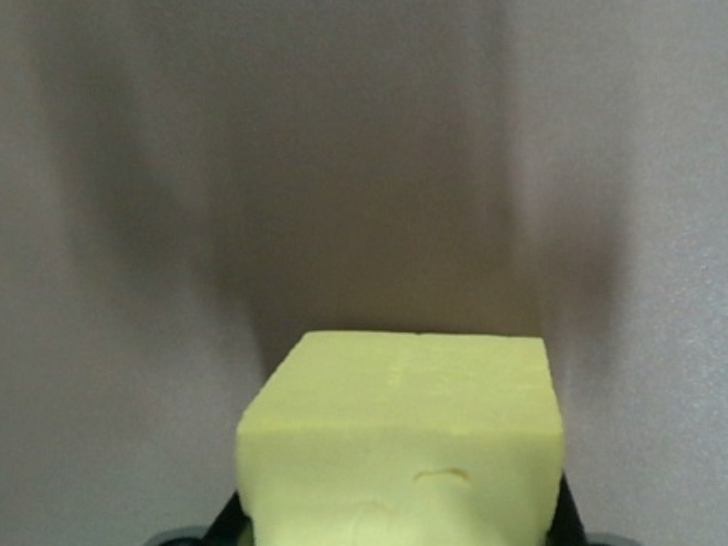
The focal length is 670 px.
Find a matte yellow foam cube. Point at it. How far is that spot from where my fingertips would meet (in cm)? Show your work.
Where the fingertips would meet: at (409, 516), depth ≈ 16.4 cm
Matte yellow foam cube: at (401, 455), depth ≈ 12.2 cm
Ahead = object depth - fingertip depth = 12.2 - 16.4 = -4.2 cm
Right of the fingertips ≈ 0.1 cm
Down from the fingertips ≈ -2.7 cm
Total distance = √(ahead² + right² + down²) = √((-4.2)² + 0.1² + (-2.7)²) = 5.0 cm
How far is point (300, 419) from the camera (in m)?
0.124
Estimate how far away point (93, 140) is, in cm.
17.7
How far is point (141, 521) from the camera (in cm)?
20.8
